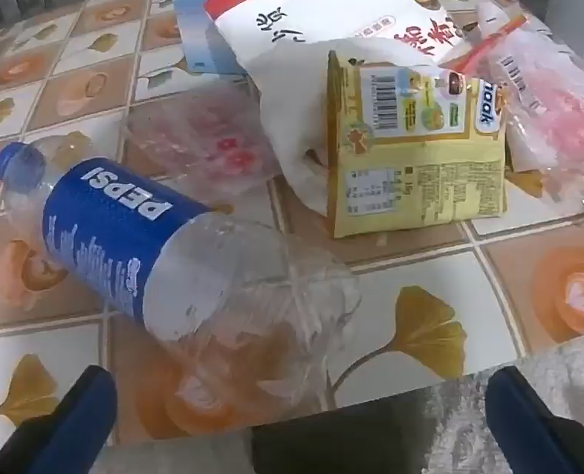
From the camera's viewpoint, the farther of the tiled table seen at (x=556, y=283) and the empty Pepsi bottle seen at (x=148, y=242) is the tiled table.
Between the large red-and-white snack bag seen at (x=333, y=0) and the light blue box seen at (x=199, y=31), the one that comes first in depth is the large red-and-white snack bag.
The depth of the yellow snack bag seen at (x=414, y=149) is 21.5 cm.
